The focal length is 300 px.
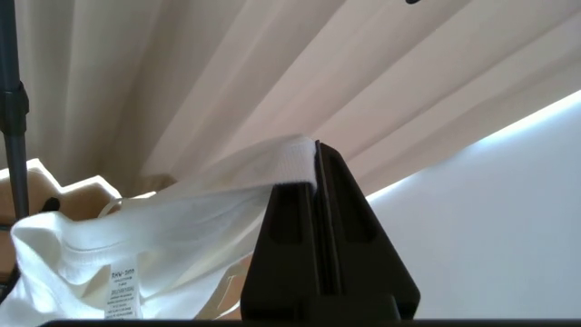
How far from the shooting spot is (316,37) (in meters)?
0.602

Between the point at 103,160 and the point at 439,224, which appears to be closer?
the point at 439,224

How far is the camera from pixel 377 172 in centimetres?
104.7

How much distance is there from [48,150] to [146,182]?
31.7cm

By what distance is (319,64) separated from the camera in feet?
2.172

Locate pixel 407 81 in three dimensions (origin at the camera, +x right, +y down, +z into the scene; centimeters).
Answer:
(28.4, -20.1, 69.7)

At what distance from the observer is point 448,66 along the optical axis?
0.659m

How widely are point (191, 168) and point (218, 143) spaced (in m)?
0.200

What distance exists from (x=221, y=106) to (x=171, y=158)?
0.343 meters

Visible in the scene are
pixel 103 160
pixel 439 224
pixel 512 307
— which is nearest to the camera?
pixel 512 307

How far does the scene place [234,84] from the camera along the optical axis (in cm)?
73.4

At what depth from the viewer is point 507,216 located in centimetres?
76.6

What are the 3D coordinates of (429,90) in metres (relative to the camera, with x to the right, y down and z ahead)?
(0.350, -0.186, 0.721)

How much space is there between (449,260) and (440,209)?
153mm

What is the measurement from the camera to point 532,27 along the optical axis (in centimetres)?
57.5

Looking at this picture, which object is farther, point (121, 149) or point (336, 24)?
point (121, 149)

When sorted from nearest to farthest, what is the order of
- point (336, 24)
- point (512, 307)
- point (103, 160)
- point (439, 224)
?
point (336, 24)
point (512, 307)
point (439, 224)
point (103, 160)

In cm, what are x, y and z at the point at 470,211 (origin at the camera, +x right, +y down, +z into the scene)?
(52.9, 13.0, 84.6)

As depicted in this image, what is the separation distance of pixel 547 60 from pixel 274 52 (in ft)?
1.966

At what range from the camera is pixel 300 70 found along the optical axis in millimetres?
677

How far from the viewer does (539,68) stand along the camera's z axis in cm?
65.8

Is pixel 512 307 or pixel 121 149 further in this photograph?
pixel 121 149

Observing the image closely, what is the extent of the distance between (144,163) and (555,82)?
1.170m
